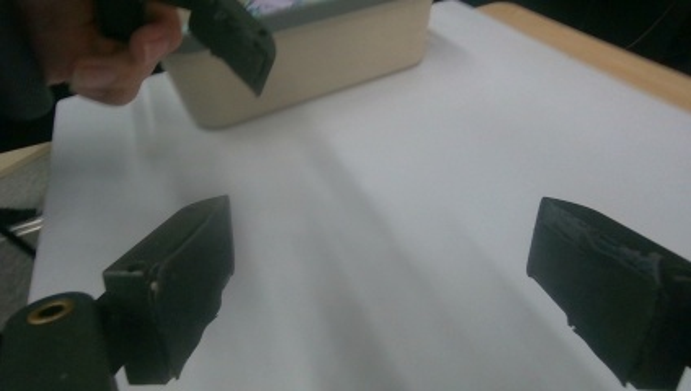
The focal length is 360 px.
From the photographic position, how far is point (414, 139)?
0.293m

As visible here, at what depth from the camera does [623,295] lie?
66mm

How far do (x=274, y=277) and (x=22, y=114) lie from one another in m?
0.152

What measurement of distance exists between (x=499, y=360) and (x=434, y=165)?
0.143m

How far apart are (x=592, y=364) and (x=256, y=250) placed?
19.3 cm

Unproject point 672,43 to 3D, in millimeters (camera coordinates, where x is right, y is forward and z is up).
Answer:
(1030, 1111, 478)

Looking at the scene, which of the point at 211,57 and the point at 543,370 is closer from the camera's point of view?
the point at 543,370

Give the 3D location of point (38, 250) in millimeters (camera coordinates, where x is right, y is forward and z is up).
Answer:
(-213, 245, -38)

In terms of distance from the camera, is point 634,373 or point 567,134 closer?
point 634,373

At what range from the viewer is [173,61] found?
10.31 inches

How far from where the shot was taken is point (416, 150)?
11.18 inches

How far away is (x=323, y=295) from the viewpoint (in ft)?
0.672

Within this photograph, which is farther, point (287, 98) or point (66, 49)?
point (287, 98)

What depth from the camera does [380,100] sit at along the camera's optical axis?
1.101 ft

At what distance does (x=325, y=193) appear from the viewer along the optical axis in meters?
0.260

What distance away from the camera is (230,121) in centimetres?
31.5

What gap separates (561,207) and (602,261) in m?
0.015

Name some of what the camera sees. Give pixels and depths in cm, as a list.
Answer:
- bin [326, 49]: 30.8 cm
